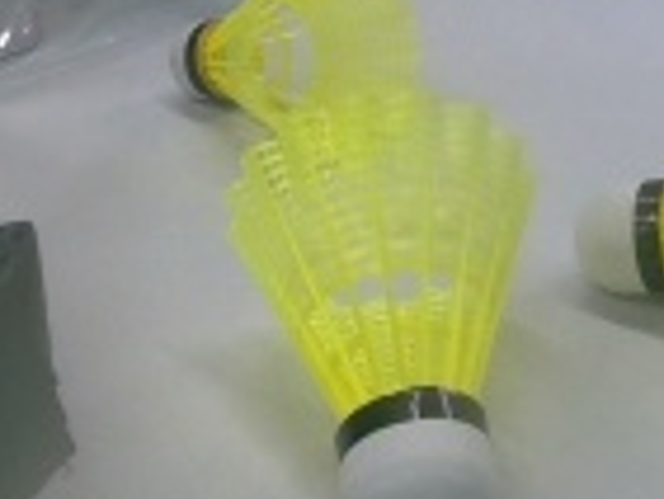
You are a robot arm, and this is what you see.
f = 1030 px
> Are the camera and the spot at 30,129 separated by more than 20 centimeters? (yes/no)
Yes.
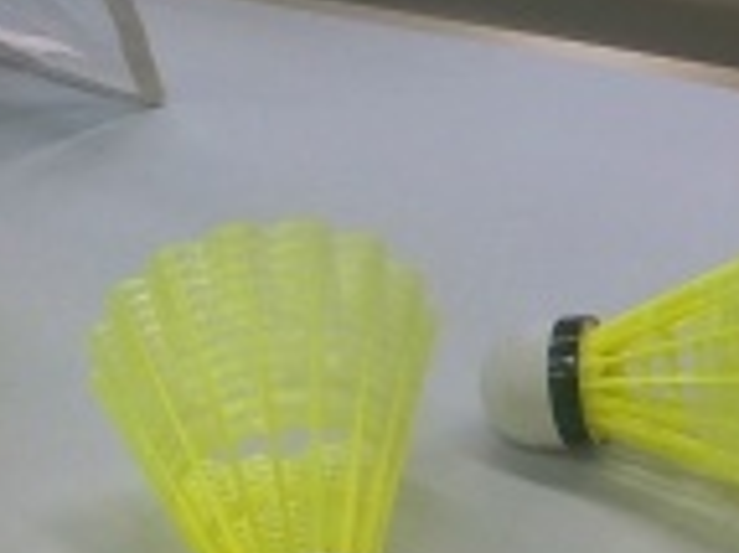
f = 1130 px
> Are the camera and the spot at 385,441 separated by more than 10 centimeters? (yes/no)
Yes.
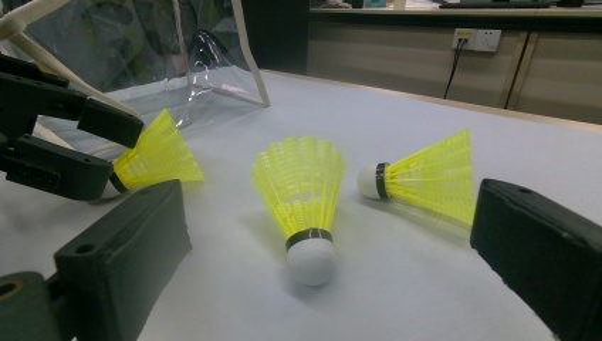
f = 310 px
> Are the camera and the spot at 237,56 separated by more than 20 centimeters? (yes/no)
Yes.
